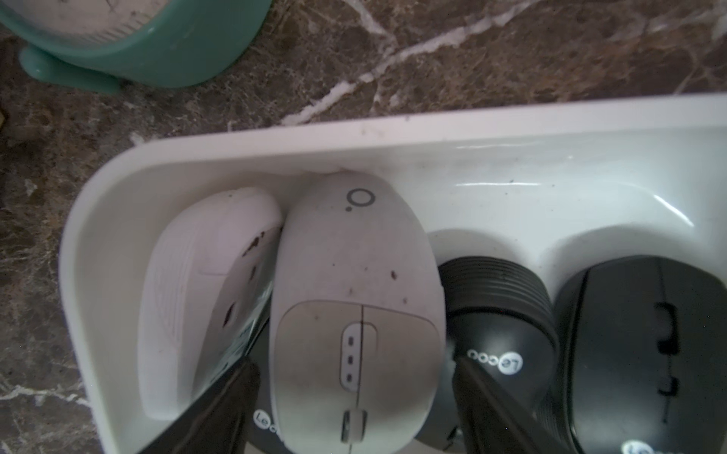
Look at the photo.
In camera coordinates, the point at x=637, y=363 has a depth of 10 cm.
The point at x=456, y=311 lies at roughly 10 cm from the camera.
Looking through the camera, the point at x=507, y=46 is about 10 cm away.
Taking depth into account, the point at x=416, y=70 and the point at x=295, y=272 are 9 cm apart.
